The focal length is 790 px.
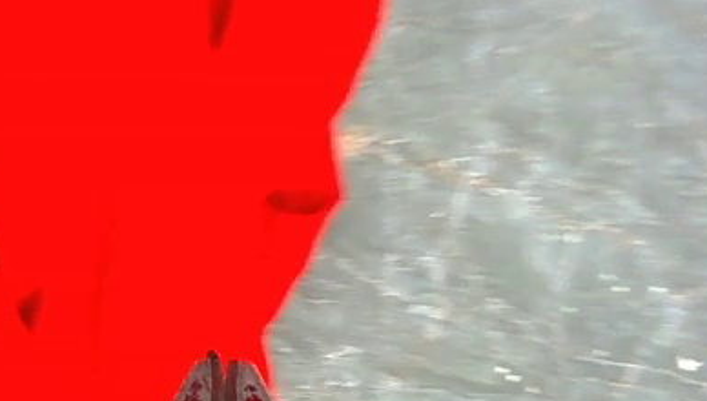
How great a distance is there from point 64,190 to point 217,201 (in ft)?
0.169

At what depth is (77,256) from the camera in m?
0.230

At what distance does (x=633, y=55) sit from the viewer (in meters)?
0.412

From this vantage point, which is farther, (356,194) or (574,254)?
(574,254)

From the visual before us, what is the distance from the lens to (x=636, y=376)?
0.408 metres

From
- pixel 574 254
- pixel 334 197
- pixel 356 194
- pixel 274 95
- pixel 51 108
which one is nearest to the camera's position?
pixel 51 108

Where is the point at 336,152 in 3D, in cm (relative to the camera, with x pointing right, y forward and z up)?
(-0.8, 31.8, 1.9)

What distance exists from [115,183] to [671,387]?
0.317 meters

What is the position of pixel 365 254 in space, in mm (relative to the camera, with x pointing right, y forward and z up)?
(4, 327, -22)

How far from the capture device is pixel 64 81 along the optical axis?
215 mm

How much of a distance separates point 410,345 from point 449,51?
0.126 metres

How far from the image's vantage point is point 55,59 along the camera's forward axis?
0.212 meters

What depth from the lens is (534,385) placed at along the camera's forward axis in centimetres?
37.3

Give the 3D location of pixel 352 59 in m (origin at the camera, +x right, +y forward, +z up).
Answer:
(-0.002, 0.314, 0.054)

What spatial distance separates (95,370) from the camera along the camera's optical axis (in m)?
0.241

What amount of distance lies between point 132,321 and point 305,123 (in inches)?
3.88

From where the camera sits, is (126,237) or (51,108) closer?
(51,108)

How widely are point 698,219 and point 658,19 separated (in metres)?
0.104

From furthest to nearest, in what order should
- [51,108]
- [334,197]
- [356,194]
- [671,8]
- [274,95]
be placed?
1. [671,8]
2. [356,194]
3. [334,197]
4. [274,95]
5. [51,108]

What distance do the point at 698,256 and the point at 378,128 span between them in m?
0.205

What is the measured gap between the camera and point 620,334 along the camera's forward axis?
0.404m

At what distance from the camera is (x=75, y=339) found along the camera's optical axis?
0.235 metres

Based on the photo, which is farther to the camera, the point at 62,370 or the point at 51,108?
the point at 62,370
